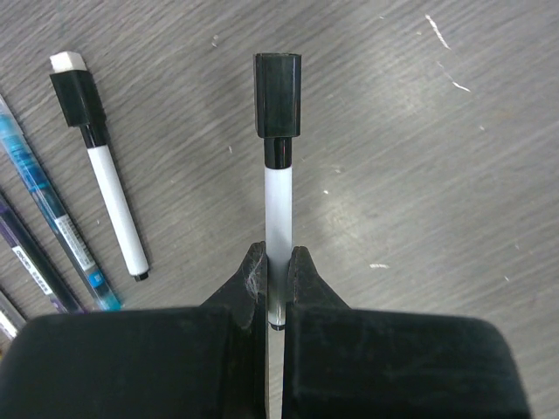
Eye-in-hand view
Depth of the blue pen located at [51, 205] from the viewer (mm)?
166 millimetres
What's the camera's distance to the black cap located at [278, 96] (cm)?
9.6 centimetres
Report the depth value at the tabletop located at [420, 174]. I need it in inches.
6.6 inches
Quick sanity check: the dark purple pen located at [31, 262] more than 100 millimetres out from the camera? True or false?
True
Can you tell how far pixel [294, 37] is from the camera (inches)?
5.8 inches
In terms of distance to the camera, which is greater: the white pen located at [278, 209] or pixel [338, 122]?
Pixel [338, 122]
